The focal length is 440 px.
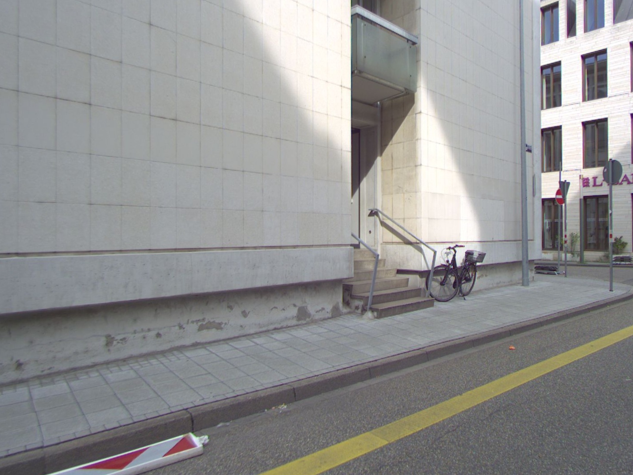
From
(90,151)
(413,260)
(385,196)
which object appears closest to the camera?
(90,151)

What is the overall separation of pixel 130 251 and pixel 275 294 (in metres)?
2.14

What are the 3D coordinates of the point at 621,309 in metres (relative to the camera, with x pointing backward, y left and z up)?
(-8.34, -5.99, -1.36)

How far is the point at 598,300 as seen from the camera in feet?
29.6

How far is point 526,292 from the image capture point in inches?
388

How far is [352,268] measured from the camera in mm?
8445

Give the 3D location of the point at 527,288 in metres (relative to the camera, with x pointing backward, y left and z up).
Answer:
(-10.42, -5.11, -1.20)

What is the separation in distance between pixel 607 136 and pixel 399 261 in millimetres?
26015

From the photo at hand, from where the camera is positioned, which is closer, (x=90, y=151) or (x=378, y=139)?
(x=90, y=151)

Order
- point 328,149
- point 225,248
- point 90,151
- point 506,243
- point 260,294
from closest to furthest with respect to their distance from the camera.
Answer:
point 90,151 → point 225,248 → point 260,294 → point 328,149 → point 506,243

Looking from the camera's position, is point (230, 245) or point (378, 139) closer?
point (230, 245)

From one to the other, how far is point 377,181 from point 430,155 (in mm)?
1248

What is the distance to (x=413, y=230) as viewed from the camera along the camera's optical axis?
8.82 meters

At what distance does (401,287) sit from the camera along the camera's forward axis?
26.4 feet

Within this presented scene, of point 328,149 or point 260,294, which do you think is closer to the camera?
point 260,294

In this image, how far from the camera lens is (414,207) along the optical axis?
8801mm

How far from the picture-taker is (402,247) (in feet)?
29.6

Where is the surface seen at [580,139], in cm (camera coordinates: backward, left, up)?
(-2389, -1491, 529)

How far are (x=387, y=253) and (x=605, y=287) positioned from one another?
598 centimetres

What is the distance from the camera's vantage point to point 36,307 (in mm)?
4500

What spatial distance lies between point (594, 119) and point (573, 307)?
2020 centimetres

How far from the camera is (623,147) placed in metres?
22.3

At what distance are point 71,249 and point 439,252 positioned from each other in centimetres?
655
